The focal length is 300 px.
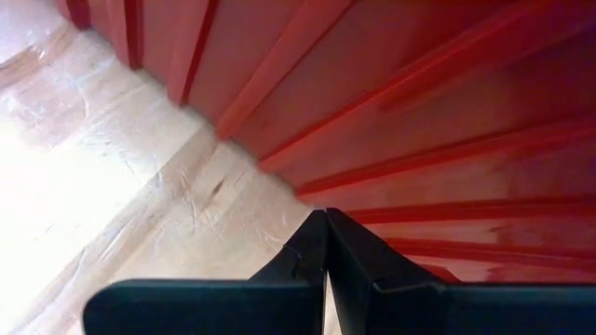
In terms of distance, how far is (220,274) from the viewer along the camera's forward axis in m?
0.177

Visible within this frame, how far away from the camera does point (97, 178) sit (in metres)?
0.158

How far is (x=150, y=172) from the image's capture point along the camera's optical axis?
17.0 centimetres

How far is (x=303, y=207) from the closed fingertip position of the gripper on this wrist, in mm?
100

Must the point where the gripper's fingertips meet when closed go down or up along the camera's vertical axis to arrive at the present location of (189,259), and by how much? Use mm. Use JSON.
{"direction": "down", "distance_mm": 32}

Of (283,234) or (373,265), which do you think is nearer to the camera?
(373,265)

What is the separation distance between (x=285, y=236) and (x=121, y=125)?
0.118 metres

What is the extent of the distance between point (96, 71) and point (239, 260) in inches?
5.33

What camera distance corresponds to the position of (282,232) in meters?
0.199

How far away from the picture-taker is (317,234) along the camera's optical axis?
0.266 ft

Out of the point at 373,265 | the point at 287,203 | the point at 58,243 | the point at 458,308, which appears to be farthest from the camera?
the point at 287,203

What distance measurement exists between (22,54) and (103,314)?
0.183 meters

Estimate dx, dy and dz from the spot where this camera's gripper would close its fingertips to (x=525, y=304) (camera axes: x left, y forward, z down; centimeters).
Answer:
(-1.7, -7.4, -0.3)

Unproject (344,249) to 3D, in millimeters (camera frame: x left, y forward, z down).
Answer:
(-11, 76, 20)

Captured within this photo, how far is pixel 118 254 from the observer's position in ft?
0.513

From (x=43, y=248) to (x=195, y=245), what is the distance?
0.230ft

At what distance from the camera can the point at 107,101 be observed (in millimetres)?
166

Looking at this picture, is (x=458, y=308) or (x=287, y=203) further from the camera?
(x=287, y=203)

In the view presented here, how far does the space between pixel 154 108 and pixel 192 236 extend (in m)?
0.079

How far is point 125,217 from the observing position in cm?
16.1

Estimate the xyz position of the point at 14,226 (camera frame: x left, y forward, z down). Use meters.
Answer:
(0.134, 0.140, 0.027)

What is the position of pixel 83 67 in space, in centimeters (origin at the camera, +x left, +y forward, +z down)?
(11.9, 16.4, -5.6)

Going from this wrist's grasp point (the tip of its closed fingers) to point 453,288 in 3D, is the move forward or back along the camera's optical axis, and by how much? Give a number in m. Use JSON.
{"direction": "back", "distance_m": 0.075}

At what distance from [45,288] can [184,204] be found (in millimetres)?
73

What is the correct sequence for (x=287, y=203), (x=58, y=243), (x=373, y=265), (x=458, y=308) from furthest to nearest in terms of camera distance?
1. (x=287, y=203)
2. (x=58, y=243)
3. (x=373, y=265)
4. (x=458, y=308)

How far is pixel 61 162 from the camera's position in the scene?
152 millimetres

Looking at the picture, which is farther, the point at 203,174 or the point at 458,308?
the point at 203,174
